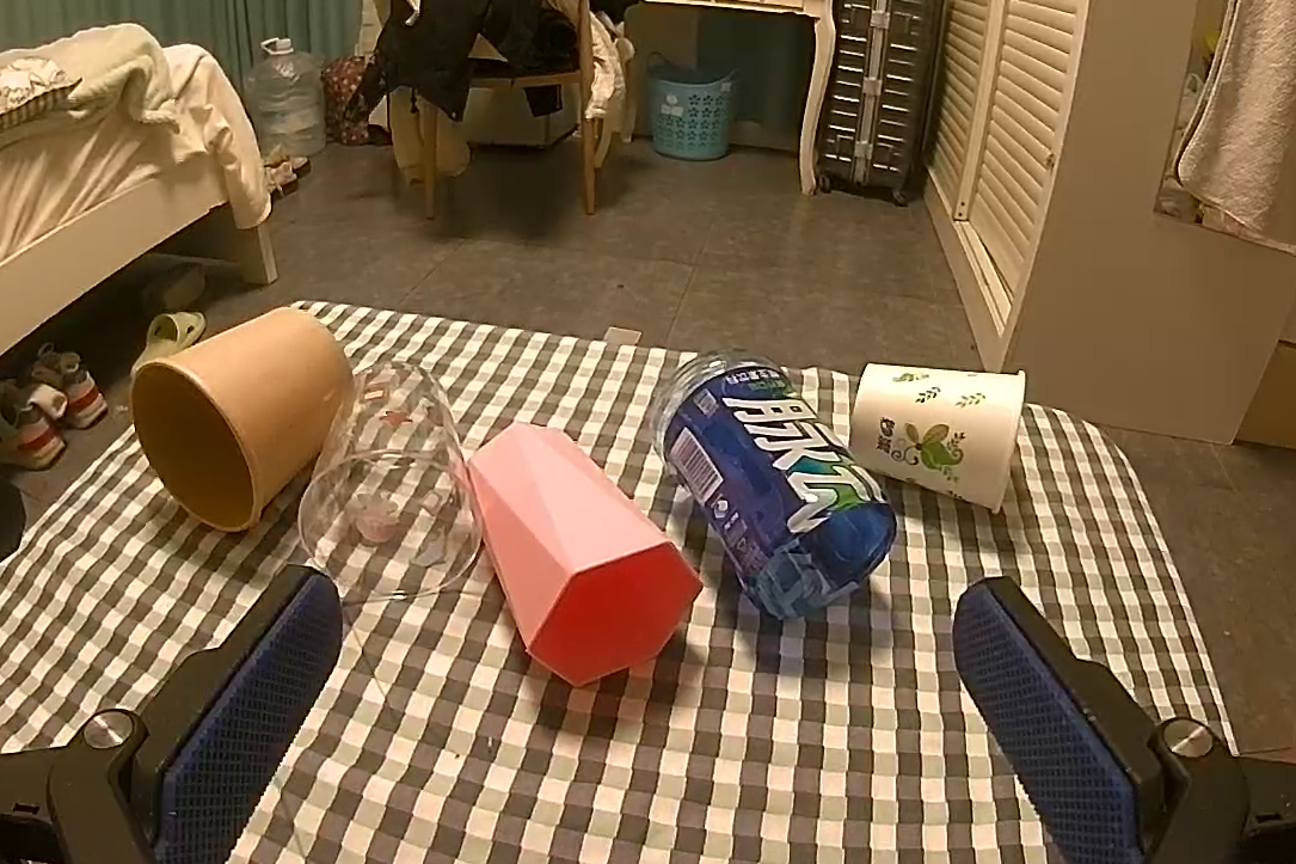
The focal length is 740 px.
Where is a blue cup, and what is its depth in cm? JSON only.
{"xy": [778, 488], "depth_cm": 26.5}
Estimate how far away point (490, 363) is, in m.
0.436
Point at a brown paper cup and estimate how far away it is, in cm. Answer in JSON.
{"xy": [240, 416], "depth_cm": 27.0}
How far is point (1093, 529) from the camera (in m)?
0.330
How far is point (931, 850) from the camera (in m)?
0.197
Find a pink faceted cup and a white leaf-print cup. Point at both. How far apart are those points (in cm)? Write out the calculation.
Pink faceted cup: at (581, 553), depth ≈ 23.4 cm
White leaf-print cup: at (939, 434), depth ≈ 32.4 cm
Offset in the image plane ≈ 16.0 cm
Depth offset = 32.4 − 23.4 = 9.0 cm
Total distance = √(offset in the image plane² + depth offset²) = √(16.0² + 9.0²) = 18.4 cm
